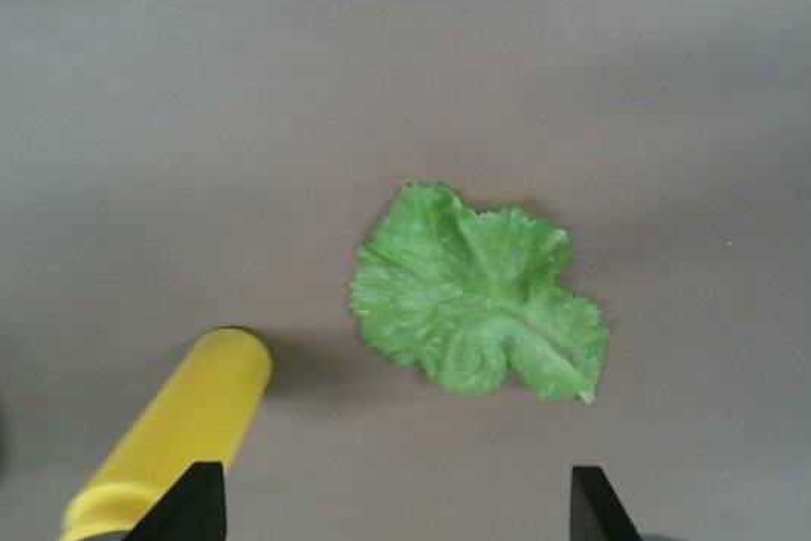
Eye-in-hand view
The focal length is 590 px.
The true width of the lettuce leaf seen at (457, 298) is 15.0 centimetres.
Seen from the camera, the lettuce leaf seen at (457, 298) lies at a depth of 33.0 centimetres.
